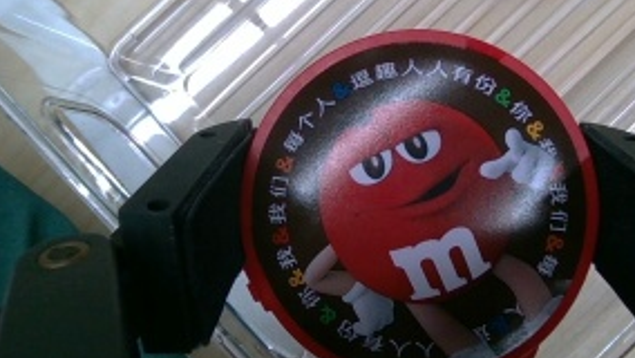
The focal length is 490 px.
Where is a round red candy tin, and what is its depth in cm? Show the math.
Pixel: (419, 204)
Opposite edges: (242, 209), (595, 209)
Size in pixels = 595 - 242 = 353 px
Actual size: about 5.8 cm
Depth = focal length * actual size / size in pixels = 490 * 5.8 / 353 = 8.1 cm
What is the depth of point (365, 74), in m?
0.079
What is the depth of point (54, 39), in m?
0.176
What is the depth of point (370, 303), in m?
0.076
